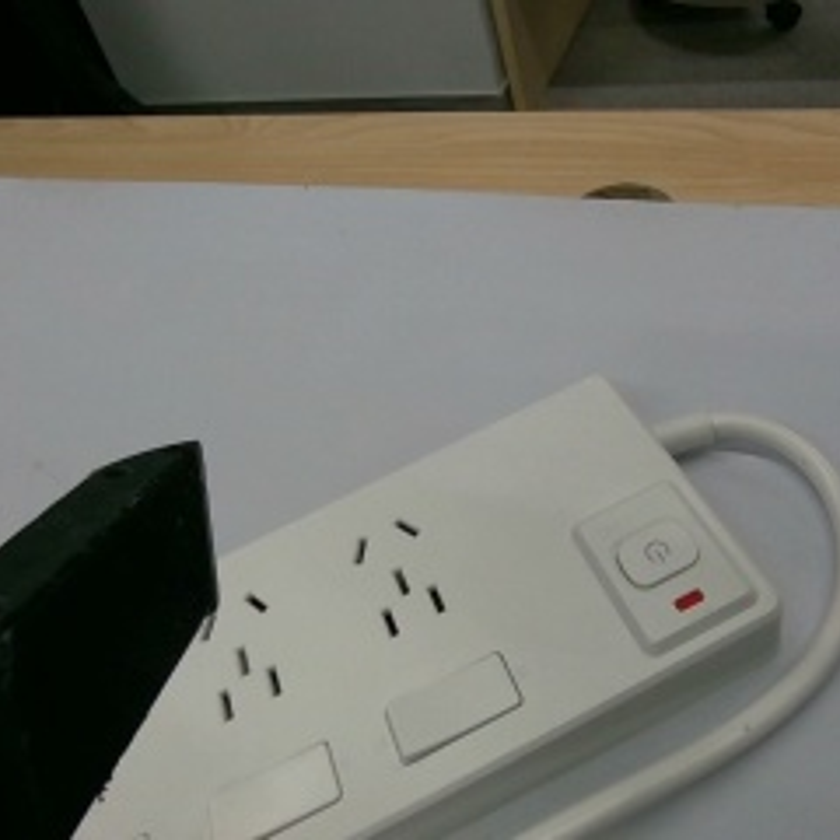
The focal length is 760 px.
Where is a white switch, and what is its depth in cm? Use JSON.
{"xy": [442, 708], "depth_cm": 17.0}
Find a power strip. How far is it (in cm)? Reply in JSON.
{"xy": [470, 621], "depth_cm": 18.2}
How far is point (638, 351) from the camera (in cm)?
25.5
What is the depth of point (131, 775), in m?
0.176
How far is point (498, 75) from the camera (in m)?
1.410
